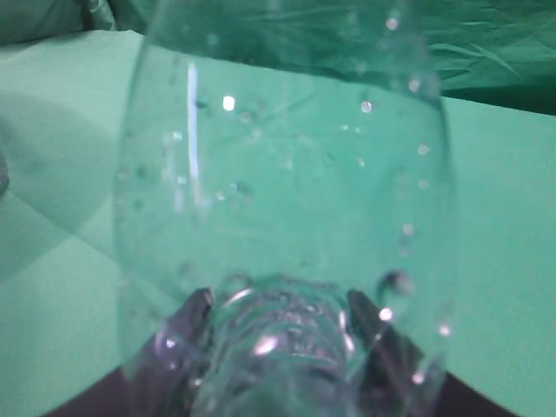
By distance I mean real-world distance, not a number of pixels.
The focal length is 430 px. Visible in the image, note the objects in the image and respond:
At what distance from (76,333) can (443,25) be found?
0.416m

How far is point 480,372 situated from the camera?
0.174m

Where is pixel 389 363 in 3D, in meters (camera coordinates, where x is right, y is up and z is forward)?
(0.021, -0.032, 0.081)

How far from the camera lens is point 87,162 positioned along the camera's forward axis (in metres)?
0.360

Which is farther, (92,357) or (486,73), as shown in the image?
(486,73)

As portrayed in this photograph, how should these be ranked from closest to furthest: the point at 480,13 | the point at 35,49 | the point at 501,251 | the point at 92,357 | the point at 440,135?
the point at 92,357
the point at 501,251
the point at 440,135
the point at 480,13
the point at 35,49

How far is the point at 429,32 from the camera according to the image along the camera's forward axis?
17.30 inches

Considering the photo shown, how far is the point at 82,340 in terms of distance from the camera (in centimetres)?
20.5

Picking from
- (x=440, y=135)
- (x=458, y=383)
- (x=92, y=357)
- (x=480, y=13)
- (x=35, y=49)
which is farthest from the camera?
(x=35, y=49)

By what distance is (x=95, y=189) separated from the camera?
0.324 metres

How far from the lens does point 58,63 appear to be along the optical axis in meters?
0.620

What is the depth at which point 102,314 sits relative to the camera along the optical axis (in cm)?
21.8

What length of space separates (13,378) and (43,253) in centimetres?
9.0

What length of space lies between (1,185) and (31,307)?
0.145 m

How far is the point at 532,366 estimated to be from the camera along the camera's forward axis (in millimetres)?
174

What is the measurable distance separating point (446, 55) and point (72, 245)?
15.10 inches

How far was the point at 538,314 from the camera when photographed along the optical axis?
0.640 ft

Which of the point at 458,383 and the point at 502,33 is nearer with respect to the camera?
the point at 458,383

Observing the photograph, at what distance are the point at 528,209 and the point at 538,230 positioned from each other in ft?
0.070

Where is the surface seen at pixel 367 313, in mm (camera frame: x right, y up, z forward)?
(21, -29, 102)

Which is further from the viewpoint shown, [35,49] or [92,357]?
[35,49]

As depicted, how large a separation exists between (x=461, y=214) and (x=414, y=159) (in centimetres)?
6.7

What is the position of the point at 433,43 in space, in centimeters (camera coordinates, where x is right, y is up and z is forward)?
(15.7, 15.3, 44.1)
